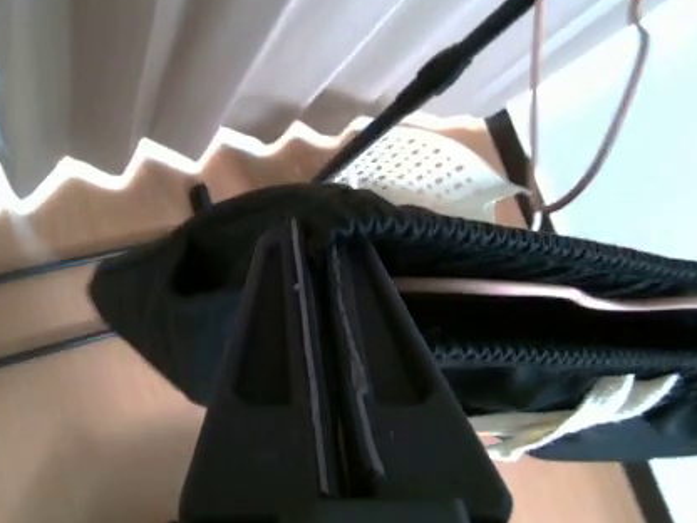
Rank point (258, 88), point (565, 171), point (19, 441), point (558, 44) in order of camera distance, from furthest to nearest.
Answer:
point (565, 171) → point (558, 44) → point (258, 88) → point (19, 441)

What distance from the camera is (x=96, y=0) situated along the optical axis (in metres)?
0.684

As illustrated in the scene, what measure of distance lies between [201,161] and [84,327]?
47.9cm

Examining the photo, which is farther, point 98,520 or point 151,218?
point 151,218

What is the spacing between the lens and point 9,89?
28.32 inches

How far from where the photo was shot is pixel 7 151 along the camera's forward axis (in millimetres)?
868

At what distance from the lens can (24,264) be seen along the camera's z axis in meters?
1.030

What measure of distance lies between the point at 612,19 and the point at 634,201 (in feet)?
1.486

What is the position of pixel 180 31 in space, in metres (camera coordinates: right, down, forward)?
(-0.277, -0.380, 0.863)

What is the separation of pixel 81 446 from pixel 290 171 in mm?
813

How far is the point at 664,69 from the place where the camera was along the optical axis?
139.9 centimetres

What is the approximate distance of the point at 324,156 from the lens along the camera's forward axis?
1.461 m

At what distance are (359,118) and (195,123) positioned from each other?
1.539 ft

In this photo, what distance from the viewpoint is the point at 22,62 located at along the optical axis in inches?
27.39

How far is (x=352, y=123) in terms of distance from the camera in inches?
56.35

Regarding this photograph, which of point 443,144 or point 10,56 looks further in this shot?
point 443,144

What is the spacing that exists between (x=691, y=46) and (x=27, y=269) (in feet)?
5.045

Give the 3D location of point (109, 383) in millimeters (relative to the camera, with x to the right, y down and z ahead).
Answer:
(-486, 248, 1048)

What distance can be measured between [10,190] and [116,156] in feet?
0.741

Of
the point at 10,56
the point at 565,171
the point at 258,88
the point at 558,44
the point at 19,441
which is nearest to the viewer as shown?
the point at 10,56

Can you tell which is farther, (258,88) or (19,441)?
(258,88)

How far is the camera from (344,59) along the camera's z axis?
3.426 feet

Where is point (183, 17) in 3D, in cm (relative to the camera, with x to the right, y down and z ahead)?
(-26.2, -38.8, 83.4)
